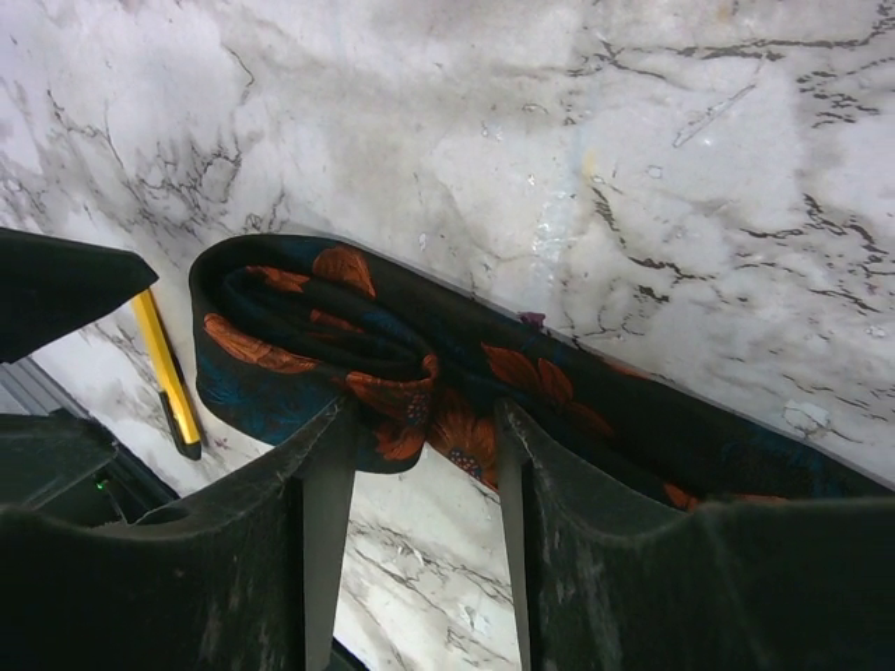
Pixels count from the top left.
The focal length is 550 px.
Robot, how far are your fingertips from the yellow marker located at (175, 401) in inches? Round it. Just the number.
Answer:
7
